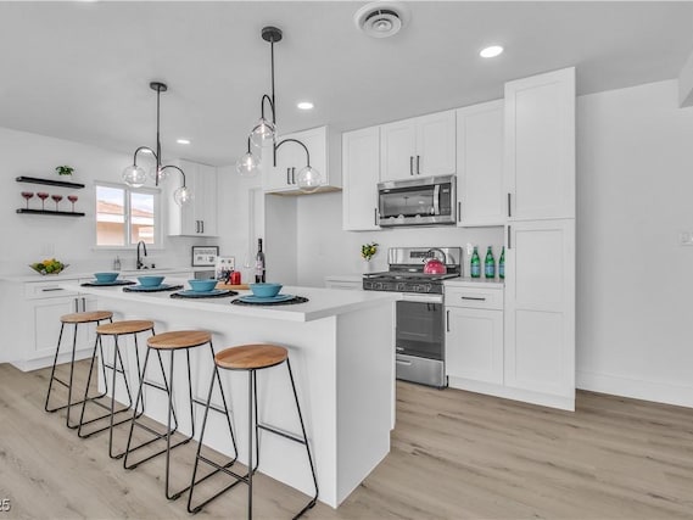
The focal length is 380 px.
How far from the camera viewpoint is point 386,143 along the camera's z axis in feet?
13.0

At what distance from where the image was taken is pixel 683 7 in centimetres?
215

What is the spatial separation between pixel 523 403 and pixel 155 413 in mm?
2754

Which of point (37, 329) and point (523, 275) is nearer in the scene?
point (523, 275)

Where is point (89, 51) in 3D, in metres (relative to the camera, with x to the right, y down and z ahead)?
(-1.70, -1.37, 2.43)

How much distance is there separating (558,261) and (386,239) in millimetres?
1887

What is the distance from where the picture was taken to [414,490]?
1895 mm

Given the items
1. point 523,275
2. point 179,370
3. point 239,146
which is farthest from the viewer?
point 239,146

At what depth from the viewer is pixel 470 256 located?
12.5 feet

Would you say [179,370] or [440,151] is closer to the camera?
[179,370]

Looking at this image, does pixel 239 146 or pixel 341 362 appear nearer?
pixel 341 362

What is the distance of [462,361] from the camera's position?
129 inches

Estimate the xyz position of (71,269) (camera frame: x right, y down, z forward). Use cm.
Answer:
(-324, 12, 432)

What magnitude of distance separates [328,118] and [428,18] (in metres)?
1.74

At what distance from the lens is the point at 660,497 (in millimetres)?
1879

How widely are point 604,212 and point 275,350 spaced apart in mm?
2990

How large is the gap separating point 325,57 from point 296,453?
2470mm

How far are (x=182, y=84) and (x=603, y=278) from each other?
379 cm

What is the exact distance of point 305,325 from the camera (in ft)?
6.10

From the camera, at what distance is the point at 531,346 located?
2999 millimetres

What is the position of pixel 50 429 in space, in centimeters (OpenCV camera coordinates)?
(-198, 113, 245)

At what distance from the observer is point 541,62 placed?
9.03ft

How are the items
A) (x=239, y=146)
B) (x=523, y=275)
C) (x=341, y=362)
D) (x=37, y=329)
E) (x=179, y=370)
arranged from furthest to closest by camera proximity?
(x=239, y=146)
(x=37, y=329)
(x=523, y=275)
(x=179, y=370)
(x=341, y=362)
